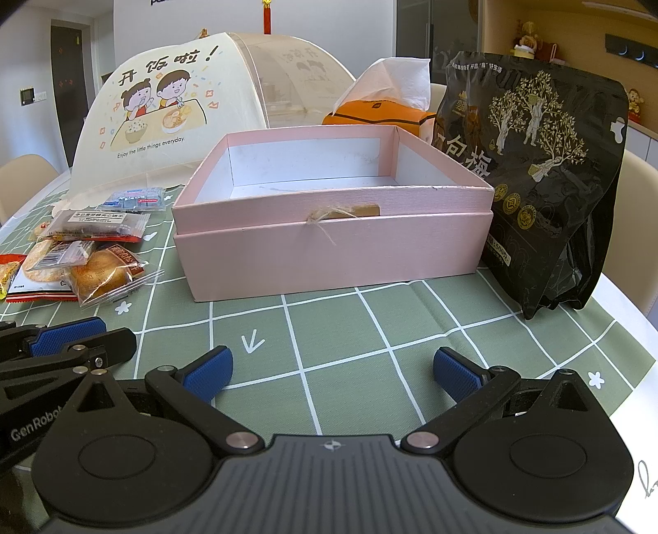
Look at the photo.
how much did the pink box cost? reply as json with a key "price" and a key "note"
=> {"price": null, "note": "can't tell from the photo, no price is visible on the box"}
Are the camera and pixel (100, 384) less than 10 cm apart? (yes/no)
=> Yes.
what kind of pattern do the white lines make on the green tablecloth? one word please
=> grid
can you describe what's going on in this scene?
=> a robot gripper with blue-tipped fingers is facing a table covered with a green cloth, and part of another gripper shows at the left. on the table there's an open pink box, a pile of small packaged snacks, a big black bag with tree drawings and an orange tissue holder. behind them is a cream-coloured bag or cover with cartoon kids on it, with chairs and shelves in the background.
